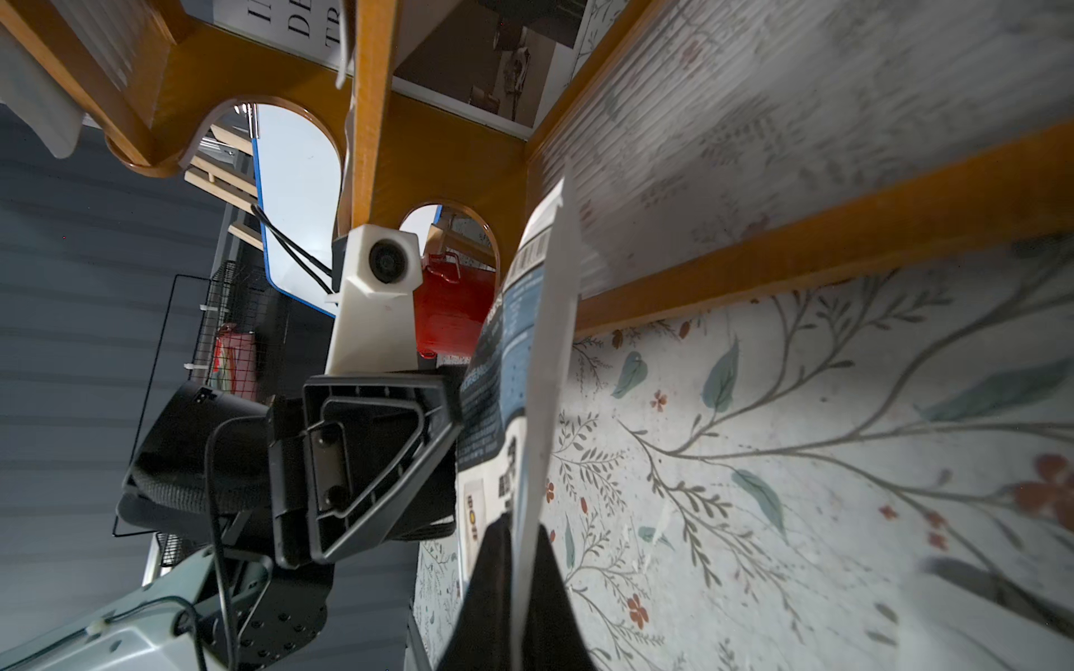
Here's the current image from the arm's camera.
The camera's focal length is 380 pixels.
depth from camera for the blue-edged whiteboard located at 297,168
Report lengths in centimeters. 39.5 cm
